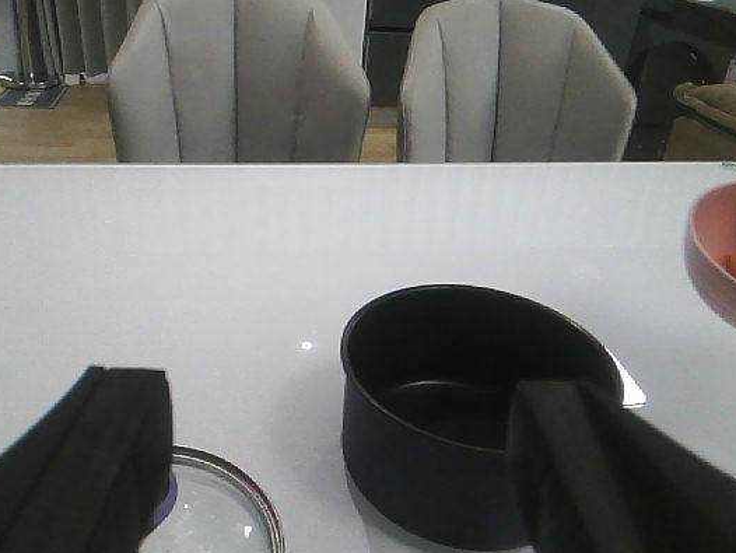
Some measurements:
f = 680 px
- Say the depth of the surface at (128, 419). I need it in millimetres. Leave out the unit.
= 98
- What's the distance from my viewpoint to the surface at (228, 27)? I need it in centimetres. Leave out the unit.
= 130.4
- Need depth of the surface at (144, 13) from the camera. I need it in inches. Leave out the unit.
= 48.4
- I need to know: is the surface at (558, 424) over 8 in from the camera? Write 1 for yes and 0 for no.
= 0
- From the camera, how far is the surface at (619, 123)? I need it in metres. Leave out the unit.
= 1.361
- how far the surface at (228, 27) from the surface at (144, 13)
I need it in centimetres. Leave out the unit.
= 15.7
